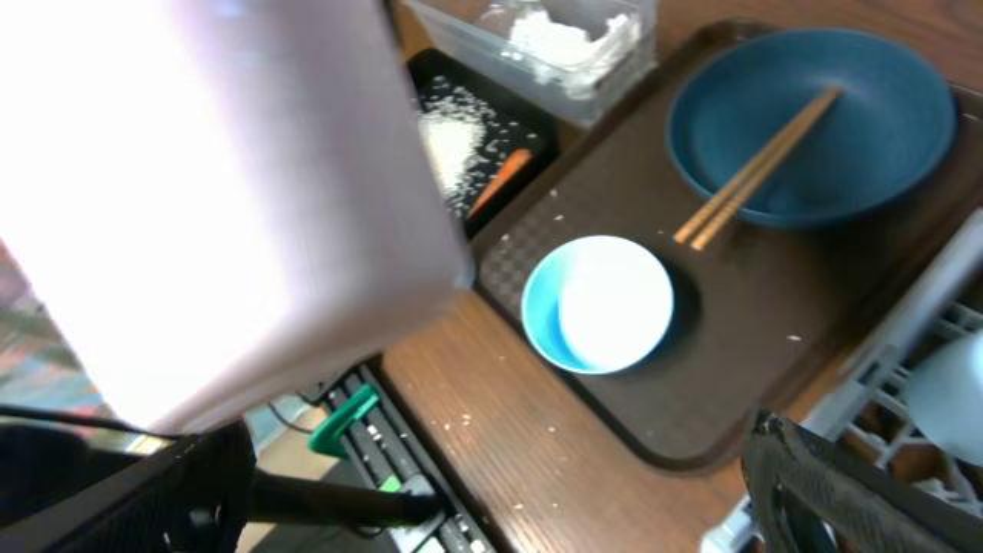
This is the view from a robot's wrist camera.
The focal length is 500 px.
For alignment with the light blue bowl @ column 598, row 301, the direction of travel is right.
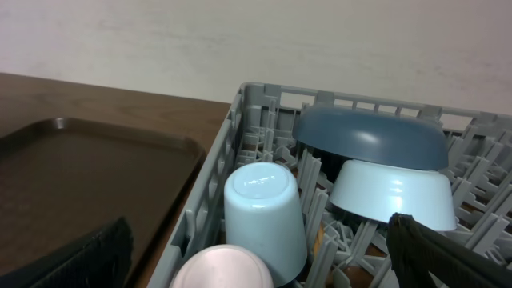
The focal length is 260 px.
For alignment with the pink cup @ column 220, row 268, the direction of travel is left.
